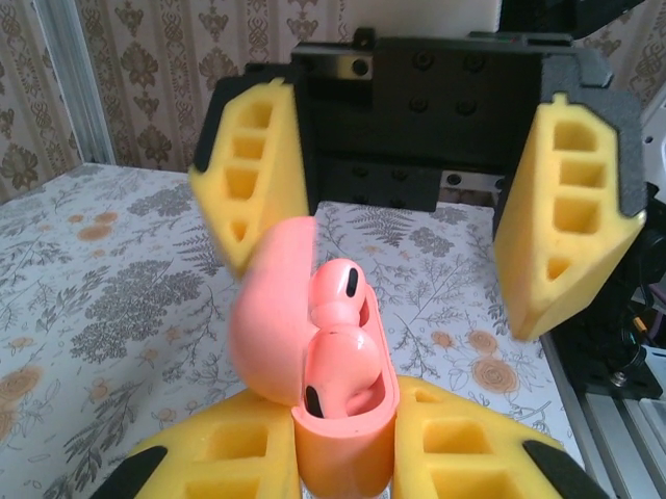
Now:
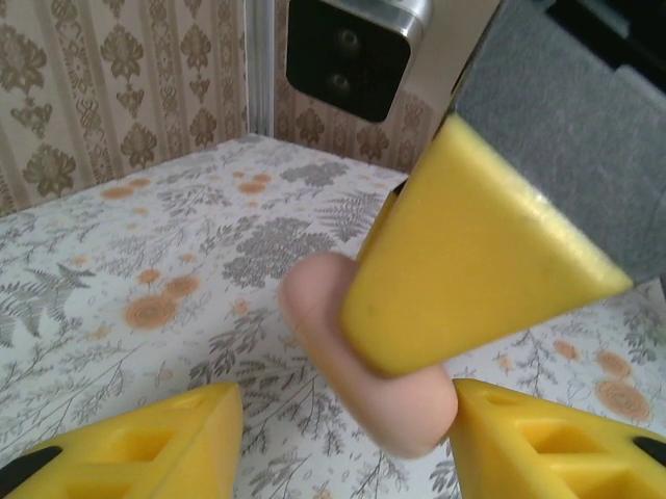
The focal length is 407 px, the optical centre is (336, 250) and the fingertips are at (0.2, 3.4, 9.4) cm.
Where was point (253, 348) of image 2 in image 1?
[122, 438]
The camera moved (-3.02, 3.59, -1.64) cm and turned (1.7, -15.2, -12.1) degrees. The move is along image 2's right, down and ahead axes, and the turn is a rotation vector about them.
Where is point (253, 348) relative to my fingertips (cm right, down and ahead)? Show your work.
Same point in image 1: (122, 438)
Lens distortion: small
Without the rotation = (122, 438) rotated by (-1.7, 15.2, 12.1) degrees = (212, 398)
Disparity in y = 398 - 348 = 50 px
Pixels from centre = 398 - 250 = 148 px
Depth = (focal length × move down - pixels from centre × move ahead) / disparity = (407 × 3.59 - 148 × (-1.64)) / 50 = (1461.13 - (-242.72)) / 50 = 1703.85 / 50 = 34.1 cm
Right of the camera = (x - centre x) × depth / focal length = (253 - 336) × 34.1 / 407 = -7.0 cm
Down from the camera = (y - centre y) × depth / focal length = (348 - 250) × 34.1 / 407 = 8.2 cm
Offset = (right, down, depth) - fingertips = (-7.0, 8.2, 34.1) - (0.2, 3.4, 9.4) = (-7.2, 4.8, 24.7) cm
Between the fingers? no
